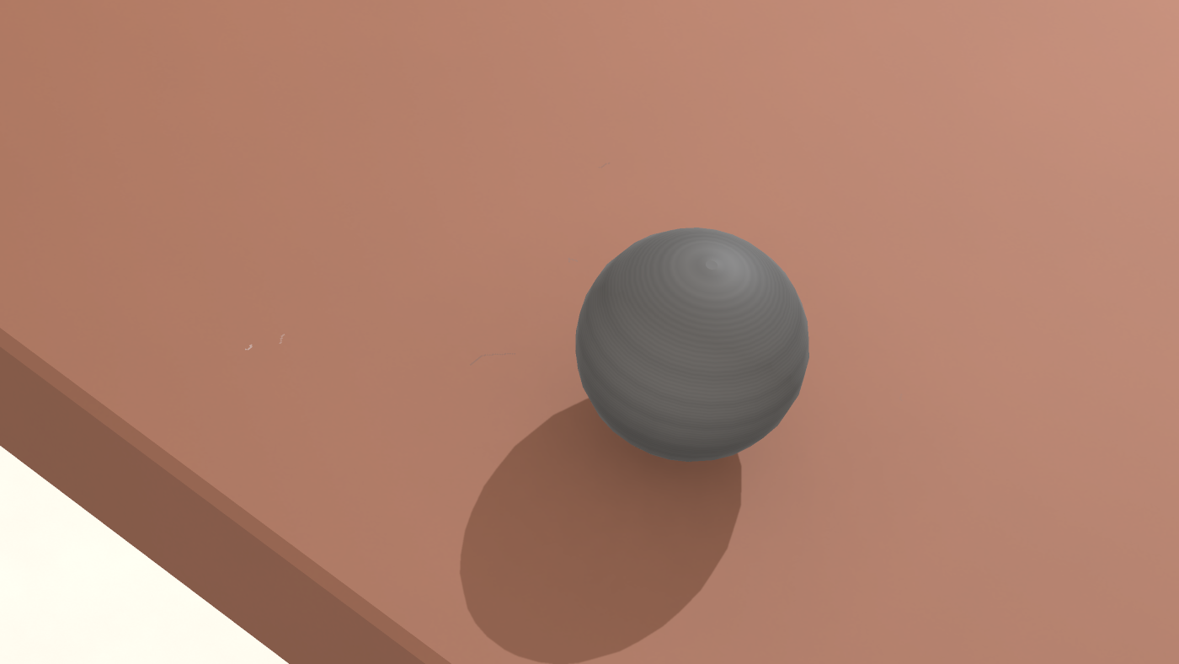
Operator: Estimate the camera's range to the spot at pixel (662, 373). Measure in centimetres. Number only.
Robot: 91.1
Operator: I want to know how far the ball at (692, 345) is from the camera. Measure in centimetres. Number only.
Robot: 91.0
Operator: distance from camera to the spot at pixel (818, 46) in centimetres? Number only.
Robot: 102.1
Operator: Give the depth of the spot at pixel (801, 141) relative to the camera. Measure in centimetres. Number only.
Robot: 100.2
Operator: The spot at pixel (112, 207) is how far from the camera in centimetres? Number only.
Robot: 96.2
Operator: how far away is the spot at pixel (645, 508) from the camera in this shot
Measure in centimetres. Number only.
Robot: 93.1
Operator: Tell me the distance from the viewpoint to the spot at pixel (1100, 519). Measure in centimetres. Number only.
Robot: 94.6
